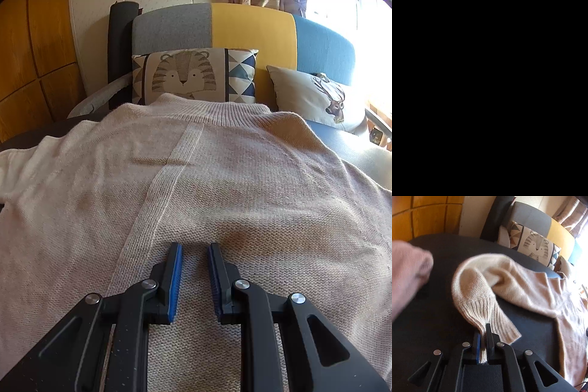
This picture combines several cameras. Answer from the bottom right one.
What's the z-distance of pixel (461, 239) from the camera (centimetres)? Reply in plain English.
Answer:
Pixel (461, 239) appears at a camera distance of 30.3 centimetres.
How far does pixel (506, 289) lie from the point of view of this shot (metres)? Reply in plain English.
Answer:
Looking through the camera, pixel (506, 289) is about 0.183 metres away.
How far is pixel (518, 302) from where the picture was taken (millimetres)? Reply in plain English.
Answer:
In this image, the depth of pixel (518, 302) is roughly 179 millimetres.
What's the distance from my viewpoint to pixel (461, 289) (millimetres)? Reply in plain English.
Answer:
From the viewpoint of this photo, pixel (461, 289) is 121 millimetres away.
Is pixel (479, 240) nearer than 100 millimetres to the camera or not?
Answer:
No.
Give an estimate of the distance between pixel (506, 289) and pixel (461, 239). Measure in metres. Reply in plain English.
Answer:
Pixel (461, 239) lies at a distance from pixel (506, 289) of about 0.275 metres.
